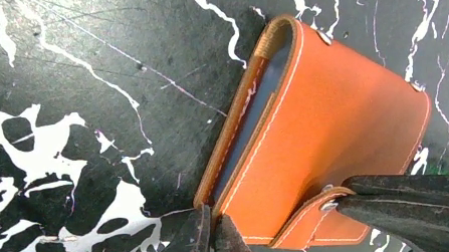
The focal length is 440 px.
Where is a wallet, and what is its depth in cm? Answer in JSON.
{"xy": [326, 119], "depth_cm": 15.0}
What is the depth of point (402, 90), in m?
0.173
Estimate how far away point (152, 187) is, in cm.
13.6
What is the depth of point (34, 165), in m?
0.108
